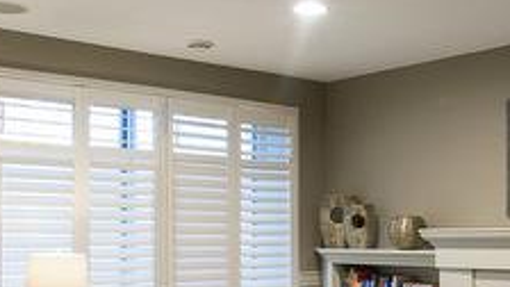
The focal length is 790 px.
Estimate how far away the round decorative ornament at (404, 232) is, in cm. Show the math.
Edges: (387, 225), (426, 225)
Actual span ~ 25.8 cm
Apparent span = 426 - 387 = 39 px
Distance from the camera = focal length * actual span / apparent span = 790 * 25.8 / 39 = 522.6 cm
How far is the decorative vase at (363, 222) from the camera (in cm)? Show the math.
Edges: (360, 202), (360, 248)
Actual span ~ 33.0 cm
Apparent span = 248 - 202 = 46 px
Distance from the camera = focal length * actual span / apparent span = 790 * 33.0 / 46 = 566.7 cm
